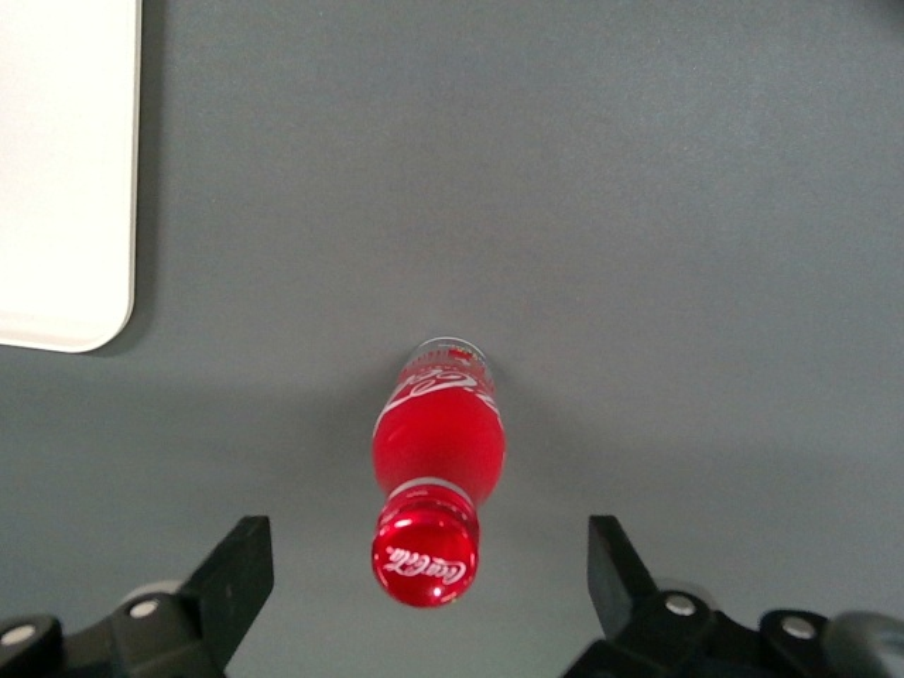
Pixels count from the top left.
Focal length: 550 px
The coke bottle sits 3.9 centimetres from the gripper's fingertips.
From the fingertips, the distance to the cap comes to 1.5 centimetres.
